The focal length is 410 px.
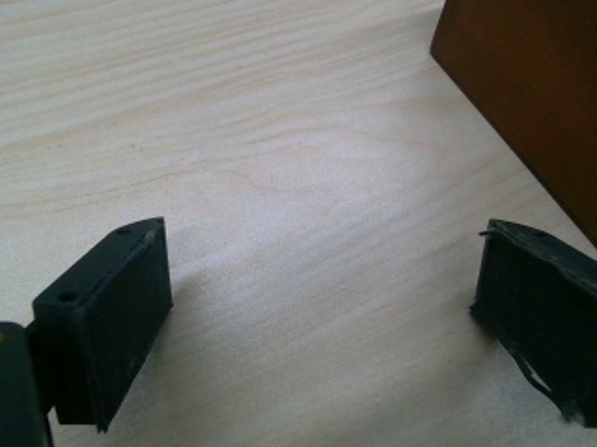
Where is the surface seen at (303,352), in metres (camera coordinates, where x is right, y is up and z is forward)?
(0.001, -0.031, 0.096)

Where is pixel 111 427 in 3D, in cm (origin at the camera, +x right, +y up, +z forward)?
(-4.2, -4.5, 8.8)

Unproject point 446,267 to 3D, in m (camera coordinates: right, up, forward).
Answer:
(0.039, -0.011, 0.107)

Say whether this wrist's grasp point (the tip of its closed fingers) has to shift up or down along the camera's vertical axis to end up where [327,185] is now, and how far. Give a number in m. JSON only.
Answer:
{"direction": "up", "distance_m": 0.019}

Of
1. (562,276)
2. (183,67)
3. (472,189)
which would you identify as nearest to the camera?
(562,276)

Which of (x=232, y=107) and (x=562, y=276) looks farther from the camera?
(x=232, y=107)

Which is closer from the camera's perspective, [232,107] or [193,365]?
[193,365]

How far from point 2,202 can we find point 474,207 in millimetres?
136

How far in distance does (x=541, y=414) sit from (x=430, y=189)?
0.202ft

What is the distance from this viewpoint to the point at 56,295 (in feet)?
0.201

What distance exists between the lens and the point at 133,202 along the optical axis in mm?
115

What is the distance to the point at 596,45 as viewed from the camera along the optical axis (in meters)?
0.091

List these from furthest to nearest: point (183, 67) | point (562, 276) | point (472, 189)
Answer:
point (183, 67) > point (472, 189) > point (562, 276)

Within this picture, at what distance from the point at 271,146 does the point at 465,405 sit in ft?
0.283

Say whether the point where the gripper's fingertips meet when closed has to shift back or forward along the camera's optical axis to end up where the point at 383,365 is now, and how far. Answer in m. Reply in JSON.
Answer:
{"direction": "back", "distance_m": 0.019}

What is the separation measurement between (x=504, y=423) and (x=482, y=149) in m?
0.077

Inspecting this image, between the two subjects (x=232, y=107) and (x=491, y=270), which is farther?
(x=232, y=107)

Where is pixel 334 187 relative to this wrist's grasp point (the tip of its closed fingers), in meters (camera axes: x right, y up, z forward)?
(0.003, 0.018, 0.004)

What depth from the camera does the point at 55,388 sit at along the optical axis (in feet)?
0.203

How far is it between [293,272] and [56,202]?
0.236ft

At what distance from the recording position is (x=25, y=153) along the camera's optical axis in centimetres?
12.3

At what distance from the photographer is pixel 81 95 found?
0.135m

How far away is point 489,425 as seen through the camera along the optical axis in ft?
0.292

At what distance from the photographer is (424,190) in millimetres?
118

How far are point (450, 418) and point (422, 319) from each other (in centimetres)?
2.2

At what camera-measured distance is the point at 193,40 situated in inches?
5.87

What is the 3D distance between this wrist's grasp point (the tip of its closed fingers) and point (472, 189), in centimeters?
4.7
